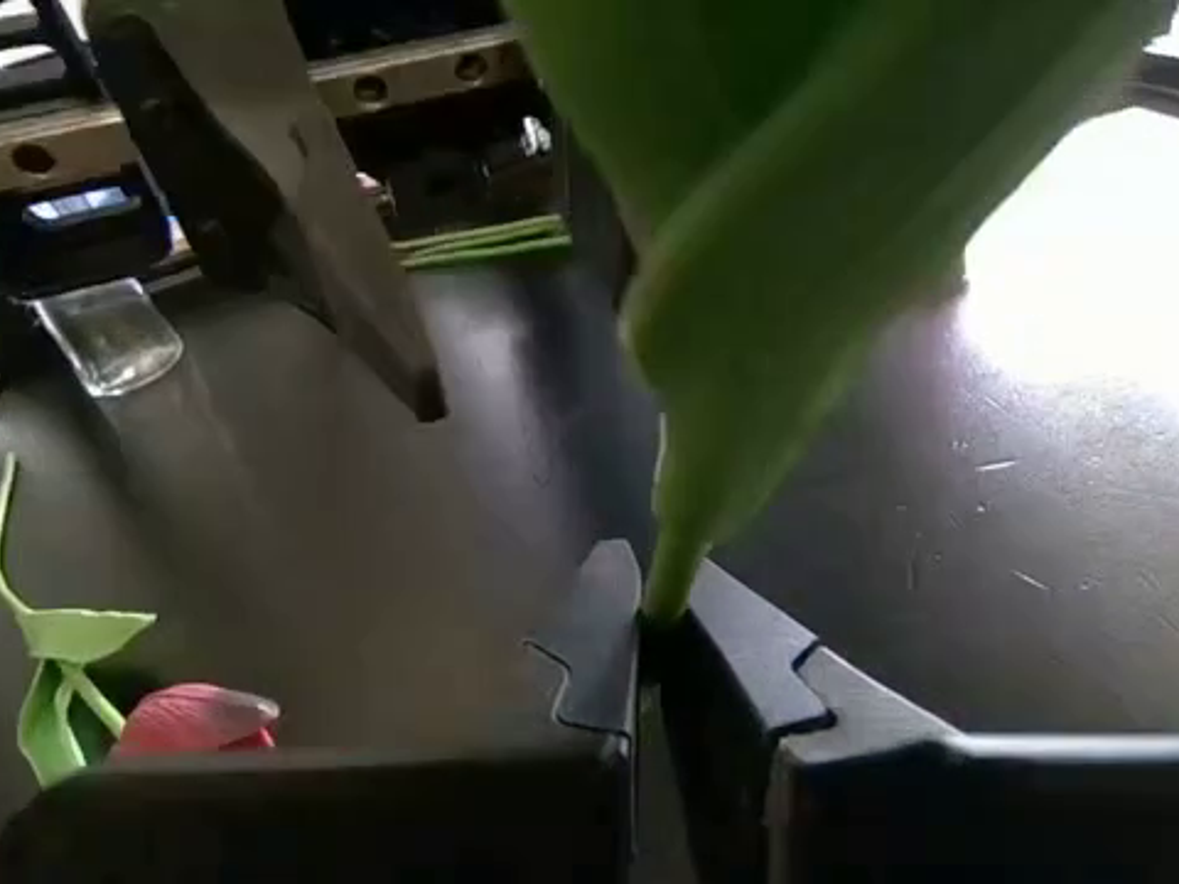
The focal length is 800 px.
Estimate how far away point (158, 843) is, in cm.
3.5
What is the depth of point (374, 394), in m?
0.394
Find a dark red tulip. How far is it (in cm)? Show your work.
Position in the image: (192, 715)
Edge pixels: (129, 721), (279, 713)
Size in the image = √((279 - 129)² + (721 - 713)²) = 150 px
Actual size ≈ 4.1 cm
Depth = focal length · actual size / size in the image = 800 · 4.1 / 150 = 21.9 cm
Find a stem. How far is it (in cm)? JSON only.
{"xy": [99, 703], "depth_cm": 24.4}
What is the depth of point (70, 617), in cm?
26.6
